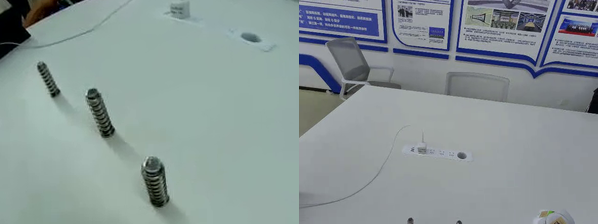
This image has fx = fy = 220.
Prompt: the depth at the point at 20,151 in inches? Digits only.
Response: 9.1

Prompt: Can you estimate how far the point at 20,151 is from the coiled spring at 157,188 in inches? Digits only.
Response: 7.4

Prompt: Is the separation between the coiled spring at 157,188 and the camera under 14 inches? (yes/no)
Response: Yes.

